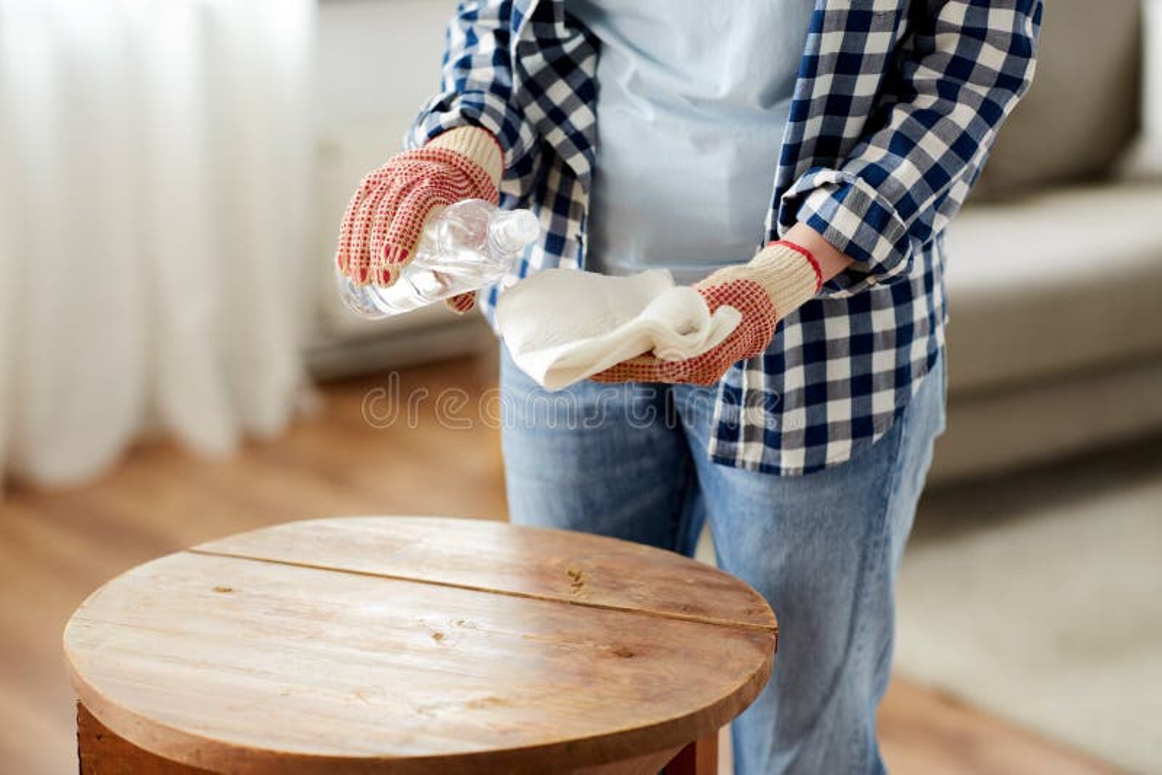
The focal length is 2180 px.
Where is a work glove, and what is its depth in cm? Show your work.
Position in the image: (756, 306)
Edges: (596, 379), (814, 257)
Size in the image = √((814 − 596)² + (379 − 257)²) = 250 px
Real size ≈ 20.1 cm
Distance from the camera = focal length × real size / size in the image = 2180 × 20.1 / 250 = 175.3 cm
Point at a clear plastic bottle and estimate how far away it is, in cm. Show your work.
Position in the image: (449, 259)
Edges: (352, 309), (535, 215)
Size in the image = √((535 − 352)² + (309 − 215)²) = 206 px
Real size ≈ 17.6 cm
Distance from the camera = focal length × real size / size in the image = 2180 × 17.6 / 206 = 186.3 cm
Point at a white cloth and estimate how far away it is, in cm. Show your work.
Position in the image: (604, 321)
Edges: (500, 327), (741, 315)
Size in the image = √((741 − 500)² + (327 − 315)²) = 241 px
Real size ≈ 19.6 cm
Distance from the camera = focal length × real size / size in the image = 2180 × 19.6 / 241 = 177.3 cm
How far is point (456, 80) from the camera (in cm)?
200.7
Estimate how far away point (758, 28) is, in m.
1.871
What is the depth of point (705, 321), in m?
1.709
